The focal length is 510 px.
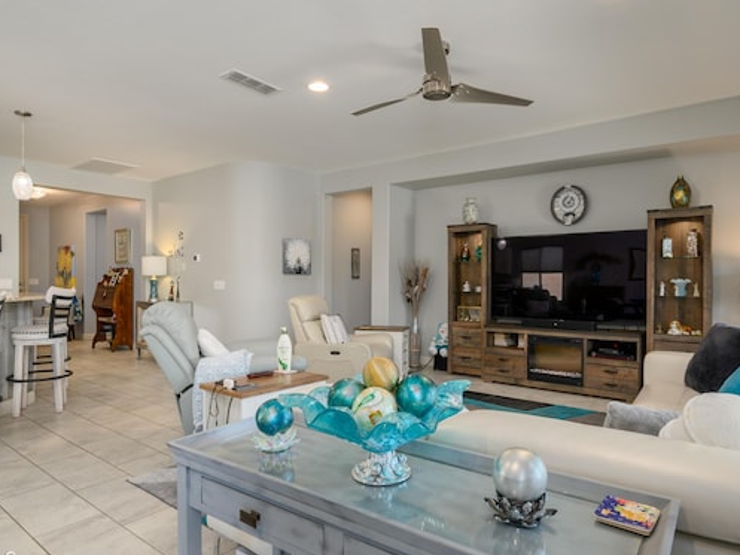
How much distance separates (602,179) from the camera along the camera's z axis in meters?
5.30

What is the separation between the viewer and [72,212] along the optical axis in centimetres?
998

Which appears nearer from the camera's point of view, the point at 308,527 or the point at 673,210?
the point at 308,527

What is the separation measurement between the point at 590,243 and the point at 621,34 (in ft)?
8.33

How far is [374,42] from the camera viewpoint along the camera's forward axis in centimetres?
310

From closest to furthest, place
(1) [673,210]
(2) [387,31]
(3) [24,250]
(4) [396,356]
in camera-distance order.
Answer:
(2) [387,31] < (1) [673,210] < (4) [396,356] < (3) [24,250]

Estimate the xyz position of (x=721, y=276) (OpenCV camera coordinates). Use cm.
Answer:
(330, -1, 465)

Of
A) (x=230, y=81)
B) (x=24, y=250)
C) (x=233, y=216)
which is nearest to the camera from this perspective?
(x=230, y=81)

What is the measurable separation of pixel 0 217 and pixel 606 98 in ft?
21.8

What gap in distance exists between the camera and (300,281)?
6957 mm

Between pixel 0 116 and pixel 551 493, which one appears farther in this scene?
pixel 0 116

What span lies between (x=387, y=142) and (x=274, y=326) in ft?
9.37

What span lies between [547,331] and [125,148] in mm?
5004

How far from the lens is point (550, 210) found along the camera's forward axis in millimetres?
5662

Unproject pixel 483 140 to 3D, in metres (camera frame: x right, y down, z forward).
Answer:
(1.20, -1.45, 5.31)

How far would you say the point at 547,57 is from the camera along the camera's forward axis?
3.30 metres

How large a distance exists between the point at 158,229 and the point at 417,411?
715cm

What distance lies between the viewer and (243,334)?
6.49 meters

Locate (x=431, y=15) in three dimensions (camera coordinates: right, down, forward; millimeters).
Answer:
(338, -1446, 2766)

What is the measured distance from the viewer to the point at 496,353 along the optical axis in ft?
18.4

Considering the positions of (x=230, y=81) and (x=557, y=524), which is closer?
(x=557, y=524)

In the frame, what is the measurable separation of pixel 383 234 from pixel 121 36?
3.89m

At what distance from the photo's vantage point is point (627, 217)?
16.9ft
